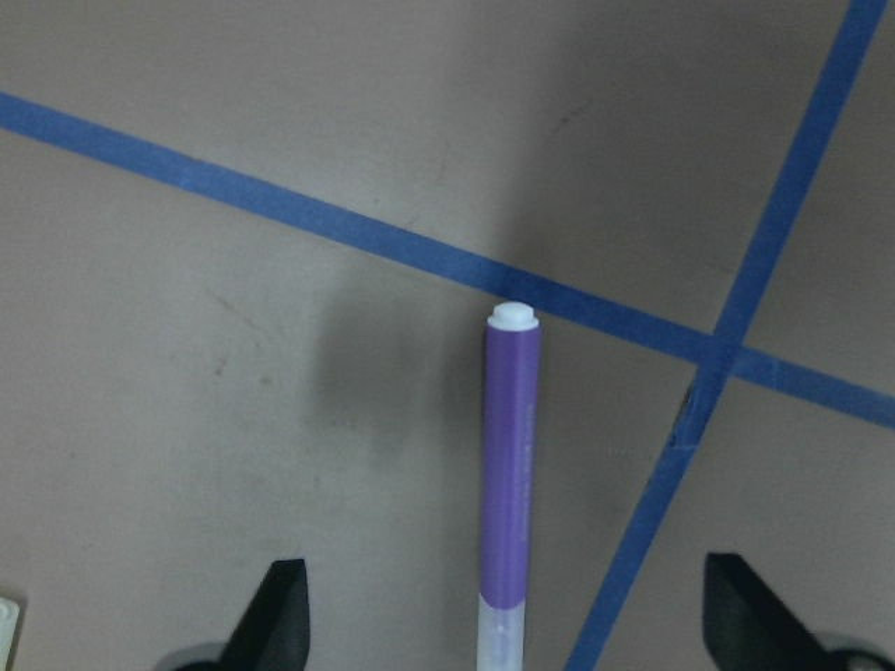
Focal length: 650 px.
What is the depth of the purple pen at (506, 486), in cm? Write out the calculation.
True span ≈ 1.5 cm
Edge pixels: (484, 486), (530, 487)
Span in pixels = sqrt((530 - 484)^2 + (487 - 486)^2) = 46 px
Distance = focal length * true span / span in pixels = 650 * 1.5 / 46 = 21.2 cm
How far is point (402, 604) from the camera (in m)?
0.227
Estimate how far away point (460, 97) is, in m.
0.189
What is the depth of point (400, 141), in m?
0.192
